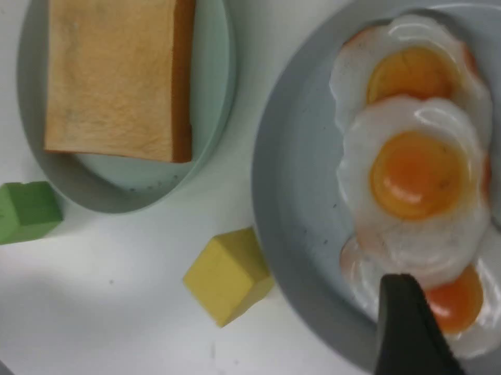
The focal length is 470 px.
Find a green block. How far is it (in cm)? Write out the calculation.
Pixel: (22, 212)
Endpoints: (12, 183), (32, 239)
Size in pixels = sqrt((32 - 12)^2 + (239 - 183)^2) = 59 px
True size ≈ 4.5 cm
Depth = focal length * true size / size in pixels = 470 * 4.5 / 59 = 35.8 cm
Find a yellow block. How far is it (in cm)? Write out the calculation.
Pixel: (229, 282)
Endpoints: (197, 299), (259, 250)
Size in pixels = sqrt((259 - 197)^2 + (299 - 250)^2) = 79 px
True size ≈ 4.3 cm
Depth = focal length * true size / size in pixels = 470 * 4.3 / 79 = 25.6 cm
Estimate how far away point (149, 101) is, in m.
0.288
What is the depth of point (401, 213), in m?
0.217
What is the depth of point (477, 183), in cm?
20.4
